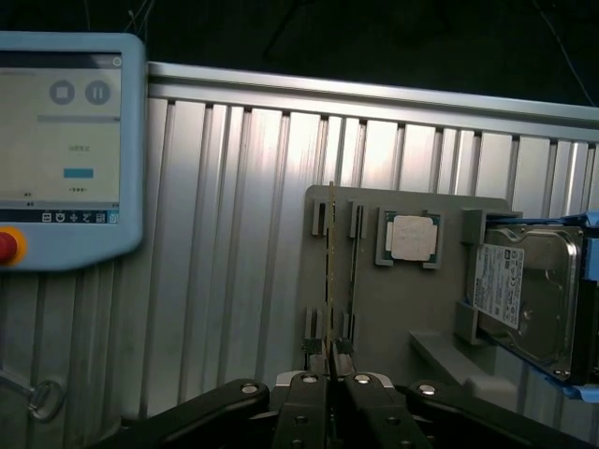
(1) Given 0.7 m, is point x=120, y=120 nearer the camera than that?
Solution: Yes.
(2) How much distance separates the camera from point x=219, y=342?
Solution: 0.380 m.
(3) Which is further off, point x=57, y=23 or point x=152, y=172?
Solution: Point x=57, y=23.
